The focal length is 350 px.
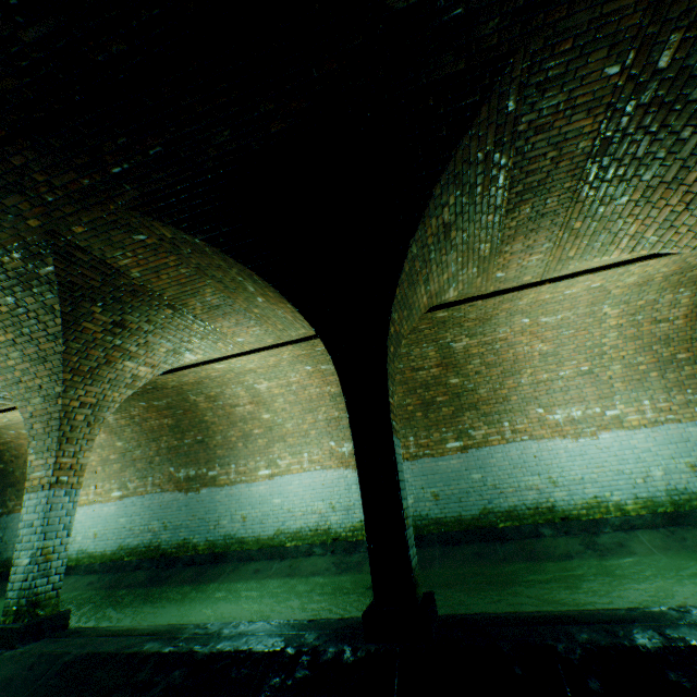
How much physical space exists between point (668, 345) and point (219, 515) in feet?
37.2

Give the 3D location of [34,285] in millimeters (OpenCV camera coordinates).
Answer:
(-4046, -806, 4488)

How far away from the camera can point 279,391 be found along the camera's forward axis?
9125mm

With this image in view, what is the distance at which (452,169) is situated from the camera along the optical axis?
348 cm

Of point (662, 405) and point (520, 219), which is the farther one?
point (662, 405)

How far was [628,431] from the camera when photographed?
24.0 feet

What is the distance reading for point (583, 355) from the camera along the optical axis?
25.1ft

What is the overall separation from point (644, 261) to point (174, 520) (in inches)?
482

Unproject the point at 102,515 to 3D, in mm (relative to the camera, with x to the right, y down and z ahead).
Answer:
(-7377, 5022, 10469)

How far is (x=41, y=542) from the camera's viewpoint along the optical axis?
4.77 m

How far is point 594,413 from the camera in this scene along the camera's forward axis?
7586 millimetres

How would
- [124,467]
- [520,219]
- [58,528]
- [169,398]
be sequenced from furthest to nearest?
1. [124,467]
2. [169,398]
3. [58,528]
4. [520,219]

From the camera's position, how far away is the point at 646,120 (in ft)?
11.1

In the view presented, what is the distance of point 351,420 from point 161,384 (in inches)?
260

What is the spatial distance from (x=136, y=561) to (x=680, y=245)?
1334 centimetres

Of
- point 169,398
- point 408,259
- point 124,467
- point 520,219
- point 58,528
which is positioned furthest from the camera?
point 124,467

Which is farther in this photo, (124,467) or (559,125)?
(124,467)

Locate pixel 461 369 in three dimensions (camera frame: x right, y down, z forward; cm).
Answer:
(265, 50, 820)

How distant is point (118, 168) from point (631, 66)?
4597 millimetres

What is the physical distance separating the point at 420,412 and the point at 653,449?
15.4 ft

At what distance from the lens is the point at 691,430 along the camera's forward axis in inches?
277

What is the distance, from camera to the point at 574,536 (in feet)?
22.4

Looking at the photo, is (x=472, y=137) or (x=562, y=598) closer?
(x=472, y=137)
